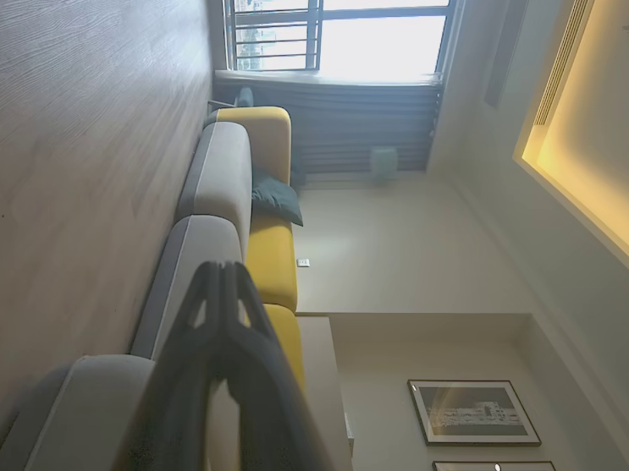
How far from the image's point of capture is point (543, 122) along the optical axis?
349.7cm

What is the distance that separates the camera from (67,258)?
0.905 meters

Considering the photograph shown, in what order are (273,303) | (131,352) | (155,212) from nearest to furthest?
(131,352) < (155,212) < (273,303)

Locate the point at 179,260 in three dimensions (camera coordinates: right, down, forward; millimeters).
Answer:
(-542, 103, 1607)

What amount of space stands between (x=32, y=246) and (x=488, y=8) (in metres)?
4.137

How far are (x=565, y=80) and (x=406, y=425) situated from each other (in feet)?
8.873

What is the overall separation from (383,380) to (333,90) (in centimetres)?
250.6

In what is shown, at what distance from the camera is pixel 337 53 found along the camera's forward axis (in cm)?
397.3

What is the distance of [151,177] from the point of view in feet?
5.234

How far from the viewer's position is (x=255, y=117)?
298.3 centimetres

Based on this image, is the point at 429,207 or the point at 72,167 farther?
the point at 429,207

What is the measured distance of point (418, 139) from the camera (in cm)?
425.7

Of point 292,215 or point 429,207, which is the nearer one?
point 292,215

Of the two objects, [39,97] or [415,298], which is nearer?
[39,97]

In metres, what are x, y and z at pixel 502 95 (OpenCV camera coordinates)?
(1.597, -1.217, 3.871)

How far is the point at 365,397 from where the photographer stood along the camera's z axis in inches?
109.85

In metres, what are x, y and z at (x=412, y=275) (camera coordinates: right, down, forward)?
(0.681, 0.281, 3.161)

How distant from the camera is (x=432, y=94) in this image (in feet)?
13.305

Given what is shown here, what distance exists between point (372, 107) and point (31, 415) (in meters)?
3.834

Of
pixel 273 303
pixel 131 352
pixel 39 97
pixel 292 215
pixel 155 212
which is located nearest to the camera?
pixel 39 97

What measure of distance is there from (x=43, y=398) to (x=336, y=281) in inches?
92.73

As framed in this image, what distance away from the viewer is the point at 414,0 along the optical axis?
388.1 cm

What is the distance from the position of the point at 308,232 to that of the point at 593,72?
7.309ft
